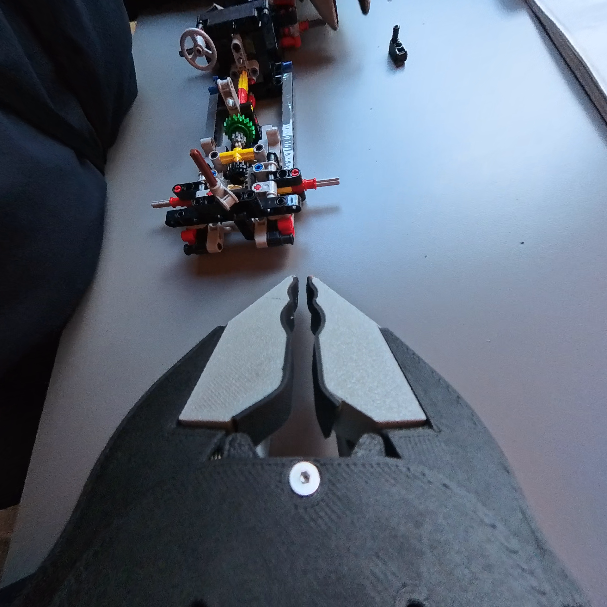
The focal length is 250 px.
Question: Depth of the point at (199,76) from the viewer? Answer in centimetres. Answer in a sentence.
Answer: Seen from the camera, the point at (199,76) lies at a depth of 24.6 cm.

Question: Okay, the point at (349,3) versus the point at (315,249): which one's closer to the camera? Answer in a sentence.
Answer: Weighing the point at (349,3) against the point at (315,249) for camera distance, the nearer is the point at (315,249).

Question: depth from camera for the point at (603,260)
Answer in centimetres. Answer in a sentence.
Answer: Looking through the camera, the point at (603,260) is about 14.3 cm away.

